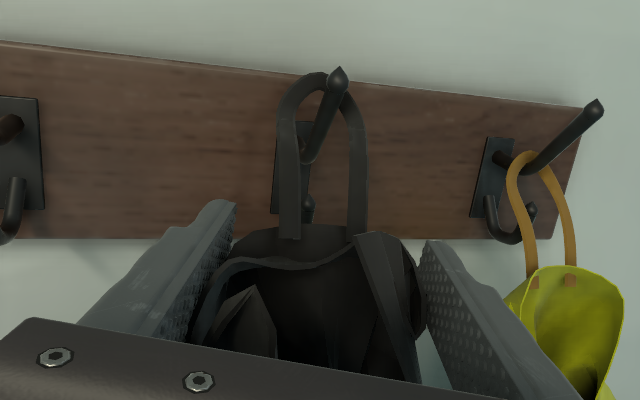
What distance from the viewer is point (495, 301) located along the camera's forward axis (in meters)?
0.137

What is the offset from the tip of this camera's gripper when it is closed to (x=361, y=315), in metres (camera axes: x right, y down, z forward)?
(0.014, 0.026, -0.010)

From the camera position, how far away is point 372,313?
175 mm

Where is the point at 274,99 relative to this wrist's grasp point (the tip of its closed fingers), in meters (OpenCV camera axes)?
(-0.028, -0.076, 0.060)

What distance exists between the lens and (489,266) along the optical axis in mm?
352

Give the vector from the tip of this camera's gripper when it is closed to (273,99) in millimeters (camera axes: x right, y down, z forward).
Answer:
(-29, -76, 59)

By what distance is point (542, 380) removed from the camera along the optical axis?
0.100 metres

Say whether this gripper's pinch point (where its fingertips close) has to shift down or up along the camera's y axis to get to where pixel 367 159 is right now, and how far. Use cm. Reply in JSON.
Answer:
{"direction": "up", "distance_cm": 3.7}

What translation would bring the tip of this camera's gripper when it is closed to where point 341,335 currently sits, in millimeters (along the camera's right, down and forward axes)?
(5, 33, -14)

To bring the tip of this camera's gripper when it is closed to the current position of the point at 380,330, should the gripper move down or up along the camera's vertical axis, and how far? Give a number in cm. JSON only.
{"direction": "down", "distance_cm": 3.3}

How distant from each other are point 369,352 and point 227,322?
0.088 m

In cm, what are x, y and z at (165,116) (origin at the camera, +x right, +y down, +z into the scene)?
(-8.1, -4.4, 23.1)

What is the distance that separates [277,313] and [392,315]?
0.053m

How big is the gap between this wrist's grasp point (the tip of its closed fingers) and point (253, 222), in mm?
90

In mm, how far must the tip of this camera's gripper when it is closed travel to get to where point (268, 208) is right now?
87

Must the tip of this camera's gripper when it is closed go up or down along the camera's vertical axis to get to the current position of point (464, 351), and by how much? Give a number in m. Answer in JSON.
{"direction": "down", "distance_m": 0.024}

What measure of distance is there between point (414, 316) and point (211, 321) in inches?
2.98

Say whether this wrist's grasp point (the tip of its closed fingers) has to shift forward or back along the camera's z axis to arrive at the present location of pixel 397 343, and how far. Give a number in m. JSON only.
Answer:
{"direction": "back", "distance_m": 0.042}

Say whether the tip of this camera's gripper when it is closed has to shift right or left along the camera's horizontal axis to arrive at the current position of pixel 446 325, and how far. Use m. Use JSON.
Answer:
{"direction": "right", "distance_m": 0.038}

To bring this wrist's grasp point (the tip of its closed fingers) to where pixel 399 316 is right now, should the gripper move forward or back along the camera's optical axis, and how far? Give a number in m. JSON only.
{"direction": "back", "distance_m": 0.040}
